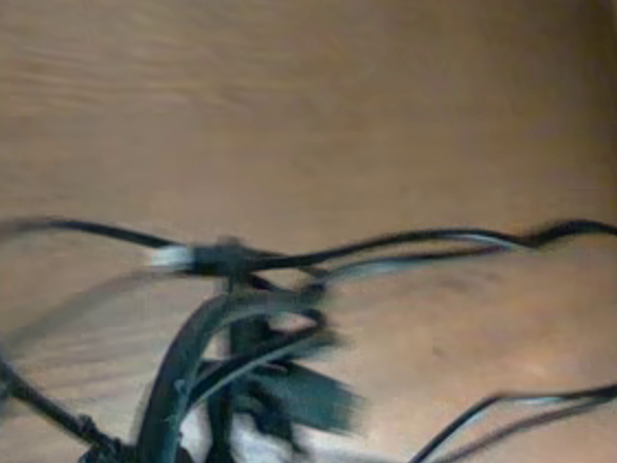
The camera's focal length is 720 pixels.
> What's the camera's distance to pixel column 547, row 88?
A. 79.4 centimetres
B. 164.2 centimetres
A. 79.4 centimetres
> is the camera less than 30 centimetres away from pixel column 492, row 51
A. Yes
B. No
B. No
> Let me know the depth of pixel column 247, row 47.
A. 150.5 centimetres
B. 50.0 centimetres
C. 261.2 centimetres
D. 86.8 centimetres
B. 50.0 centimetres
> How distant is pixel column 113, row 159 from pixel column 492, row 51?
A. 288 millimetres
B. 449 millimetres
B. 449 millimetres
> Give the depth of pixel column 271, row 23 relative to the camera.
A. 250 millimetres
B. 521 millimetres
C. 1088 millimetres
B. 521 millimetres
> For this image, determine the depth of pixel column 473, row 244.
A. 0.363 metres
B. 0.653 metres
B. 0.653 metres
